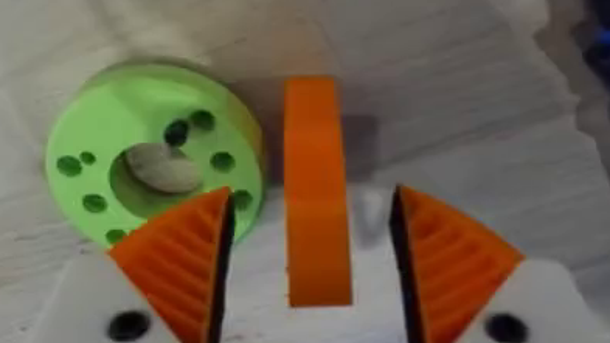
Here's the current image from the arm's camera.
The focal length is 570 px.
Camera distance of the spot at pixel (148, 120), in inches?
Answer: 8.4 inches
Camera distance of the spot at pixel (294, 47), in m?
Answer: 0.222 metres
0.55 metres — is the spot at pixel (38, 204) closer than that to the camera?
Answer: yep
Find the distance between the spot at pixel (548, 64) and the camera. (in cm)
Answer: 22.6 centimetres
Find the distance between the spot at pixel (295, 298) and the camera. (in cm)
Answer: 17.1 centimetres
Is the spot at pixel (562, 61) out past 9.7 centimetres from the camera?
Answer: yep
